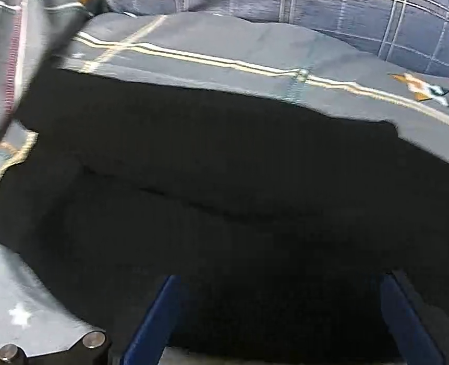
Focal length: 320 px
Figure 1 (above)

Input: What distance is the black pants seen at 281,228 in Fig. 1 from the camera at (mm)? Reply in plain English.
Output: Its depth is about 208 millimetres.
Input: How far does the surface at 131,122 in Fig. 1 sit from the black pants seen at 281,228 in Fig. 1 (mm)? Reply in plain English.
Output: Roughly 143 millimetres in a straight line.
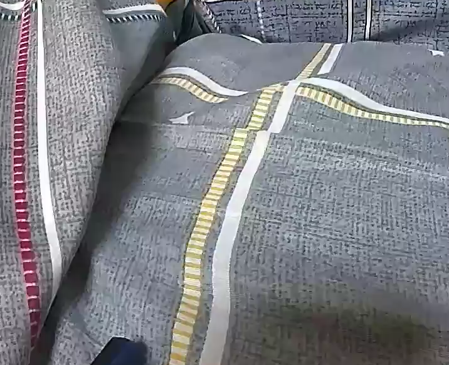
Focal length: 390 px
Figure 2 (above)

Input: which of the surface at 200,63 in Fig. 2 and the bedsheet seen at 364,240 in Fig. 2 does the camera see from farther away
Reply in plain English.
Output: It's the surface at 200,63 in Fig. 2.
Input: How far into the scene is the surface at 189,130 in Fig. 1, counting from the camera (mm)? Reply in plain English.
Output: It's 242 millimetres away.
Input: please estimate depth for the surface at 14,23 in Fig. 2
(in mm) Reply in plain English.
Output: I'd say 179 millimetres.
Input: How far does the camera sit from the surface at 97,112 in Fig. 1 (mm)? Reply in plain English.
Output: Looks like 257 millimetres.
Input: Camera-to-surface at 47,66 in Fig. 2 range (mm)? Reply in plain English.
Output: About 175 millimetres from the camera.
